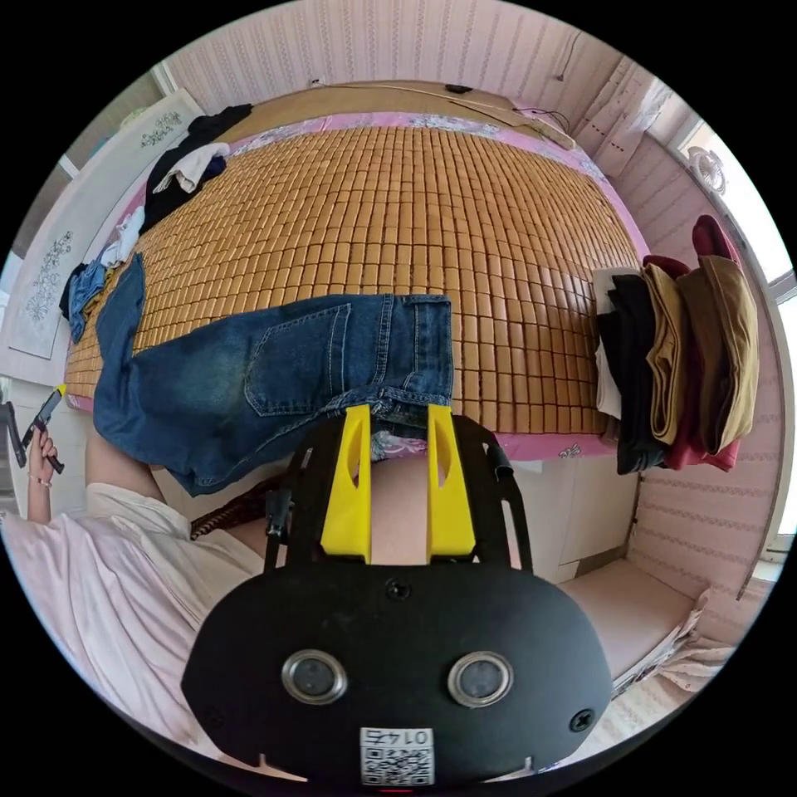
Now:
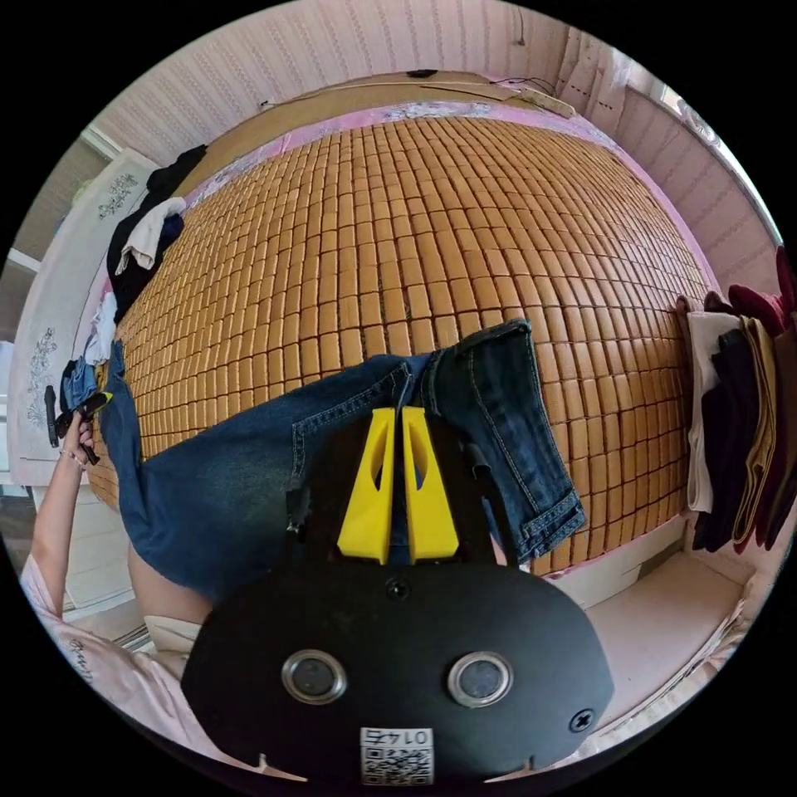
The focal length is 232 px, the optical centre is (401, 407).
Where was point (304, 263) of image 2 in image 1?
[322, 206]
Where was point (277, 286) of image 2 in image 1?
[300, 217]
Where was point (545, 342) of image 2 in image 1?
[468, 271]
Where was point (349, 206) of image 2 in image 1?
[363, 179]
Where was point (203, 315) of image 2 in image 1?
[235, 228]
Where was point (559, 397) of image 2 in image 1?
[473, 302]
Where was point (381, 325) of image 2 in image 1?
[363, 245]
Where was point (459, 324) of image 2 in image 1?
[412, 251]
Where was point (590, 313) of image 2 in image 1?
[509, 263]
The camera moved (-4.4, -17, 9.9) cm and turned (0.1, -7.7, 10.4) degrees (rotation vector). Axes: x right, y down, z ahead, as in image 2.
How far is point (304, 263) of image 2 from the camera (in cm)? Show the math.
Same point in image 1: (322, 206)
Lens distortion: too large to triangulate
Depth: about 26.6 cm
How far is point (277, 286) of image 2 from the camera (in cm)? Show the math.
Same point in image 1: (300, 217)
Lens distortion: too large to triangulate
Depth: about 27.0 cm
